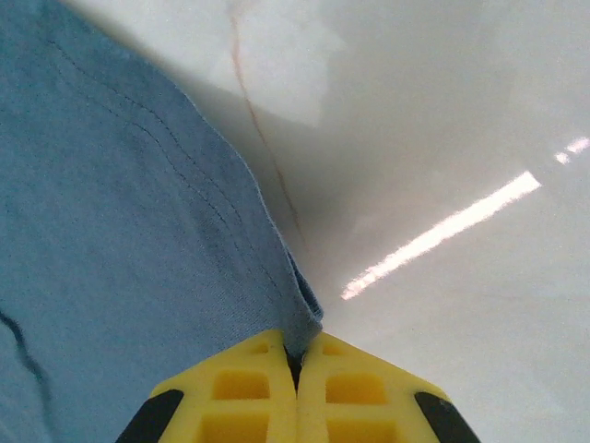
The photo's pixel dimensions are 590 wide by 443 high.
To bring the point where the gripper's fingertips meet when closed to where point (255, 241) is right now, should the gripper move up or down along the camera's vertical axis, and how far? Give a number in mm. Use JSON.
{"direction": "up", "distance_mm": 27}

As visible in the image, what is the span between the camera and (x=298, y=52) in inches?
3.58

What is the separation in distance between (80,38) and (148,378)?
0.160 metres

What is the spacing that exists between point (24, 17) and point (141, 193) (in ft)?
0.199

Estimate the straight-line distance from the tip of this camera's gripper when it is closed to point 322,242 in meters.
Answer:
0.039

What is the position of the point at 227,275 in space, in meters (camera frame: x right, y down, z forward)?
(-0.025, 0.020, 0.136)

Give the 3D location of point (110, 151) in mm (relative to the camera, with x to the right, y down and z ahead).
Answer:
(-63, -24, 124)

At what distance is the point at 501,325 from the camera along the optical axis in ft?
0.392

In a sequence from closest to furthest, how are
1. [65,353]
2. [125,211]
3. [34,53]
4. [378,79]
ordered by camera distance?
[378,79], [34,53], [125,211], [65,353]

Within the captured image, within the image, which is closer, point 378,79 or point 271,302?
point 378,79

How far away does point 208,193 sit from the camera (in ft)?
0.392

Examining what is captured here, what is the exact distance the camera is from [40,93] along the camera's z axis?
12.0 centimetres

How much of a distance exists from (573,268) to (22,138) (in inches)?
7.37

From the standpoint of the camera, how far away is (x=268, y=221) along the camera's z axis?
0.113 metres

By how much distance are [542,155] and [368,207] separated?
0.046m

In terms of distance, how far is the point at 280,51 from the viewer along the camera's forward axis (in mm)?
92

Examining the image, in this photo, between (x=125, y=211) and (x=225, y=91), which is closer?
(x=225, y=91)

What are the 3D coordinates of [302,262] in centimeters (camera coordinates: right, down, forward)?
(0.3, 1.4, 12.8)

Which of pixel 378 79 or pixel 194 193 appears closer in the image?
pixel 378 79

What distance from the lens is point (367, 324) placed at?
136 millimetres

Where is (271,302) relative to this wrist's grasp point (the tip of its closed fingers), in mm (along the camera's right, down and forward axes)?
(-9, -4, 39)

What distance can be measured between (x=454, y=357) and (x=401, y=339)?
0.020 meters

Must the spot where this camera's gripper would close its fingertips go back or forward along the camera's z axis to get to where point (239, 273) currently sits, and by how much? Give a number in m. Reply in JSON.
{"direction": "forward", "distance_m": 0.039}

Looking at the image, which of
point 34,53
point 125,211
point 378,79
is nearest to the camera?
point 378,79

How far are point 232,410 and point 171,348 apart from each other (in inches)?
4.97

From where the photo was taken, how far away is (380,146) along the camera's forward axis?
0.322 ft

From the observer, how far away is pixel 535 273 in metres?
0.106
